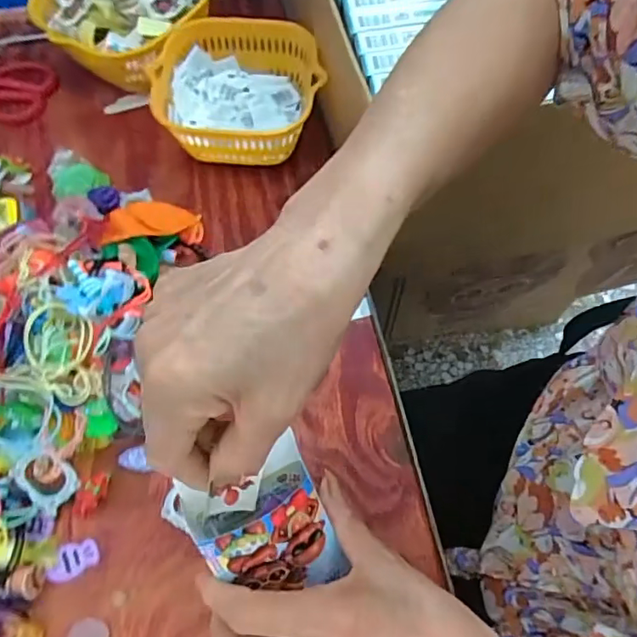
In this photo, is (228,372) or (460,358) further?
(460,358)

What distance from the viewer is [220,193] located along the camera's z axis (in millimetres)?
496

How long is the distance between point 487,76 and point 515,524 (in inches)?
11.11

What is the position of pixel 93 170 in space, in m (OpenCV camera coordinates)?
(-0.200, -0.129, 0.494)

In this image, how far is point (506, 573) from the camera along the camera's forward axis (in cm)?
35.8

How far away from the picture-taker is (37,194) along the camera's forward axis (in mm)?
499

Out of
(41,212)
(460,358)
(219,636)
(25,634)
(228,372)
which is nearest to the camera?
(228,372)

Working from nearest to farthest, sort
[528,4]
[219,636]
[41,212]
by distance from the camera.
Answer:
[219,636]
[528,4]
[41,212]

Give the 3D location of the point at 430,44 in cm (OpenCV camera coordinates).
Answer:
(5.5, -13.2, 27.3)

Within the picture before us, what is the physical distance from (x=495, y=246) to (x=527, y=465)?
10.21 inches

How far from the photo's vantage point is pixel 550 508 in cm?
35.0

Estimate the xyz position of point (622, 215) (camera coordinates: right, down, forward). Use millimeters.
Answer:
(291, -96, 517)

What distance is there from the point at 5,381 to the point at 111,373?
69 millimetres

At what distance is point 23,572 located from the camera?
33.5 cm

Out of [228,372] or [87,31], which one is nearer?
[228,372]

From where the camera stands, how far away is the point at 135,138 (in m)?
0.54

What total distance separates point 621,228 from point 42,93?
0.59 metres

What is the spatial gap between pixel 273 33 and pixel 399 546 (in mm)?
450

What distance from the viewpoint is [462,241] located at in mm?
549

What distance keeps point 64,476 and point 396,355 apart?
807mm

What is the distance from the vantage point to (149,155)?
532 mm

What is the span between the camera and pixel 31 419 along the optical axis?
0.38m

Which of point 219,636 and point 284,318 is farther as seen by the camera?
point 219,636
